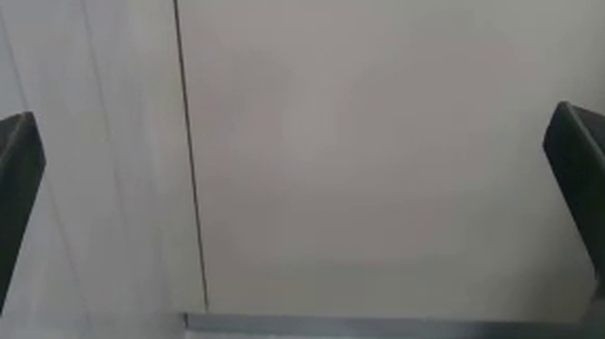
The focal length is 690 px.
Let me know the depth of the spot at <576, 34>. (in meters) roughly 0.519 m
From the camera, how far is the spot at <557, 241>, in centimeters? roughly 67.2 cm
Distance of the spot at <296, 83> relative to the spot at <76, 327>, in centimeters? roughly 25.9 cm
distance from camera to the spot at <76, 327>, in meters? roughly 0.373 m
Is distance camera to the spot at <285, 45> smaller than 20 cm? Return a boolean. false
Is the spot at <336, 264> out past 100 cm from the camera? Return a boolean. false
